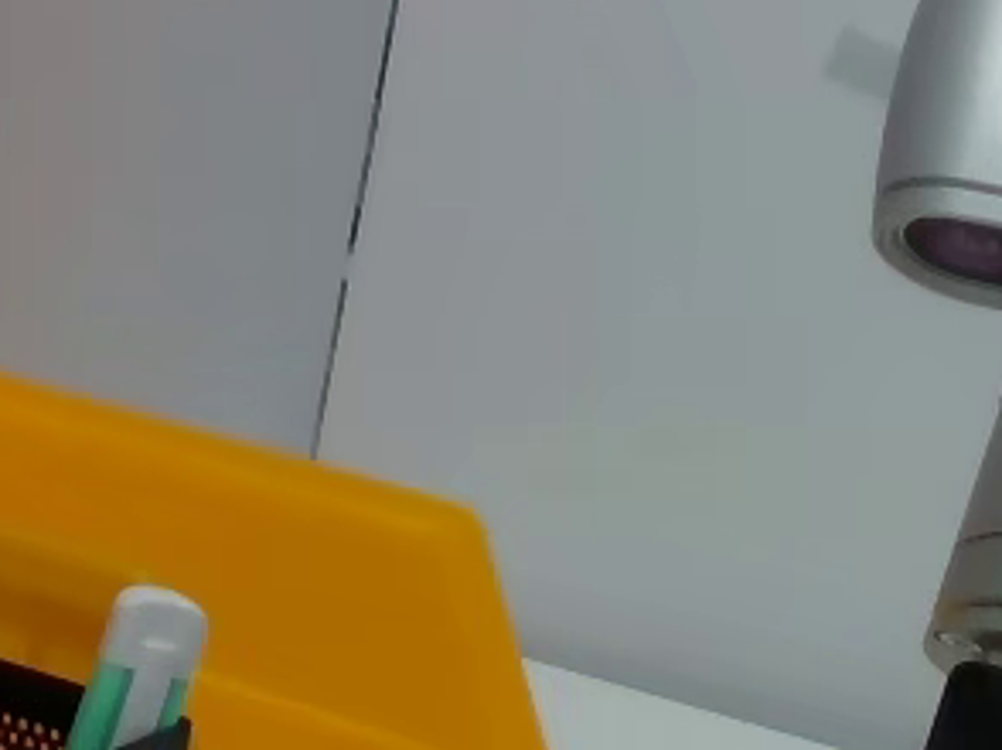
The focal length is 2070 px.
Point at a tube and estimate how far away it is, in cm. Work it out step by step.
Pixel: (138, 673)
Edge pixels: (120, 743), (171, 591)
Size in pixels = √((171 − 120)² + (743 − 591)²) = 160 px
Physical size ≈ 2.6 cm
Depth = focal length × physical size ÷ size in pixels = 2070 × 2.6 ÷ 160 = 33.6 cm
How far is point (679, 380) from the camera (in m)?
0.839
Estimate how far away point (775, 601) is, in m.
0.841
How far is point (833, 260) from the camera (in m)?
0.815
